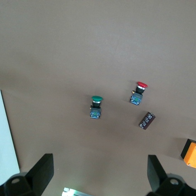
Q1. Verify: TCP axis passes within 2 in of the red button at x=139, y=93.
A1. nope

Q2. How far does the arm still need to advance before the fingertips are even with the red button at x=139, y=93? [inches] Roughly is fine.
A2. Around 16 in forward.

